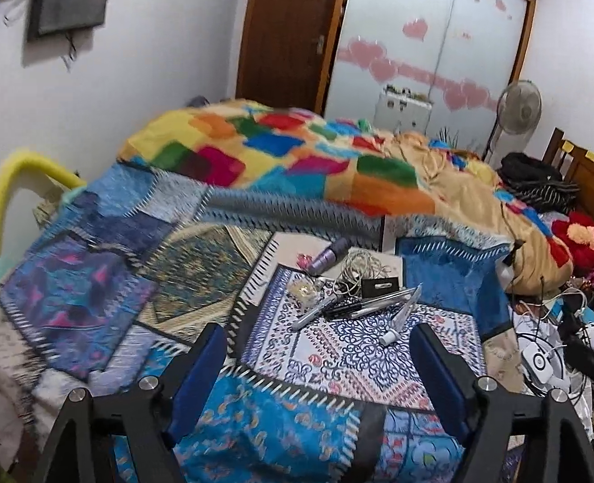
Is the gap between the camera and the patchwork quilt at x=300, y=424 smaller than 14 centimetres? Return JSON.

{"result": false}

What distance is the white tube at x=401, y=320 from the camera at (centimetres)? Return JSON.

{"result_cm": 33.4}

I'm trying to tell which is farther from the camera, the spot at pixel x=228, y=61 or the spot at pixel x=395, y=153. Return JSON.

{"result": "spot at pixel x=228, y=61"}

